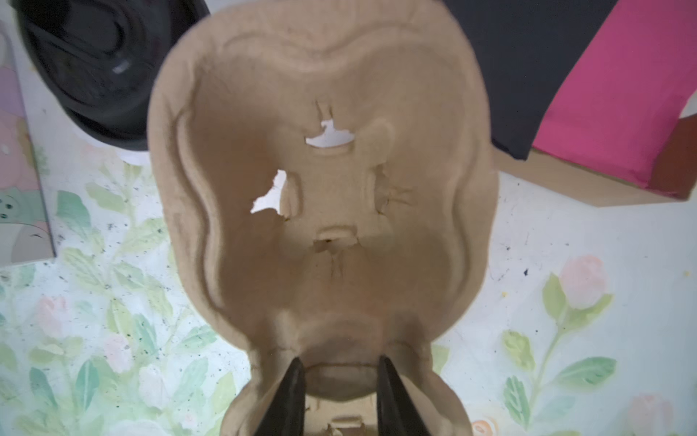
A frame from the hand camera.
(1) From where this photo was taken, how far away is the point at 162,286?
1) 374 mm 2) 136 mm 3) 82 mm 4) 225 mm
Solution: 4
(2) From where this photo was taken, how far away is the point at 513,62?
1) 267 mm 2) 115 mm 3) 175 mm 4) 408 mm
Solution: 3
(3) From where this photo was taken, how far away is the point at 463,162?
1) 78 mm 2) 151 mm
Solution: 1
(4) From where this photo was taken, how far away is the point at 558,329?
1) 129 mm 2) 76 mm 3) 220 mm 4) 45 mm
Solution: 3
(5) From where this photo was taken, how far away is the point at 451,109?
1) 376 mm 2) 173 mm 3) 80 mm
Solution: 3
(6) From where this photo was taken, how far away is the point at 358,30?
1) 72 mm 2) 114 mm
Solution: 1
